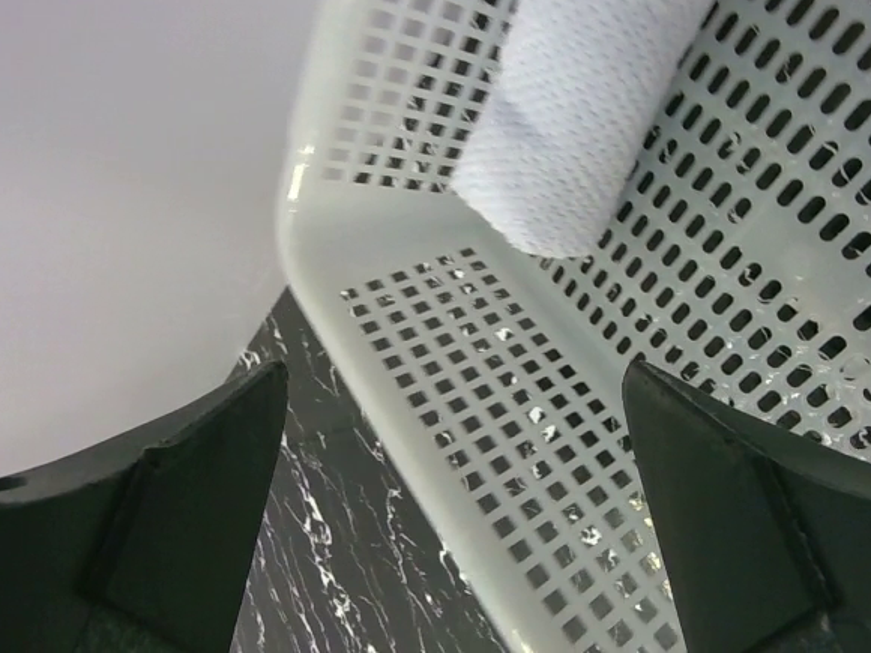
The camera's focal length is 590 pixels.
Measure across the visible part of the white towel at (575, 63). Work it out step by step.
Real size ≈ 5.8 cm
Opposite edges: (511, 30), (657, 106)
Size in pixels = √((657 - 511)² + (106 - 30)²) = 165 px
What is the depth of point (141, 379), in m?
0.560
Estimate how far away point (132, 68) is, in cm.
25.0
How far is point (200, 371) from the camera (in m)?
0.618
